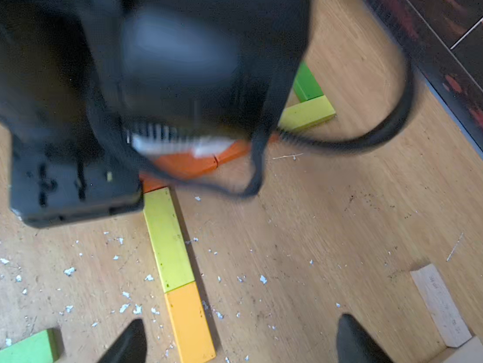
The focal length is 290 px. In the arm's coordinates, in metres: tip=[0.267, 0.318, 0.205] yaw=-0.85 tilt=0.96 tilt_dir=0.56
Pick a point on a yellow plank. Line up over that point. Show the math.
Yellow plank: pixel (169, 240)
Where the gripper would land: (185, 329)
Offset right in the picture ≈ -0.021 m
Offset up in the picture ≈ 0.069 m
Picture right, in the arm's axes = (cos(yaw), sin(yaw)) = (cos(-0.85), sin(-0.85)) = (0.660, -0.751)
Picture up, in the arm's axes = (-sin(yaw), cos(yaw)) = (0.751, 0.660)
Move = offset right · picture right + offset up · picture up = -0.021 · (0.660, -0.751) + 0.069 · (0.751, 0.660) = (0.038, 0.061) m
Goal = tip + move = (0.267, 0.318) + (0.038, 0.061) = (0.305, 0.379) m
Length of the move = √(0.038² + 0.061²) = 0.072 m
Lined up to begin with (within 0.02 m)? 0.072 ≥ 0.02, so no
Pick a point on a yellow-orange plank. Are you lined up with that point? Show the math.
Yellow-orange plank: pixel (190, 331)
Where the gripper would land: (185, 329)
Offset right in the picture ≈ 0.004 m
Offset up in the picture ≈ -0.003 m
Picture right, in the arm's axes = (cos(yaw), sin(yaw)) = (cos(-0.85), sin(-0.85)) = (0.660, -0.751)
Picture up, in the arm's axes = (-sin(yaw), cos(yaw)) = (0.751, 0.660)
Move = offset right · picture right + offset up · picture up = 0.004 · (0.660, -0.751) + (-0.003) · (0.751, 0.660) = (0.000, -0.005) m
Goal = tip + move = (0.267, 0.318) + (0.000, -0.005) = (0.267, 0.313) m
Length of the move = √(0.000² + (-0.005)²) = 0.005 m
Lined up (within 0.02 m)? 0.005 < 0.02, so yes
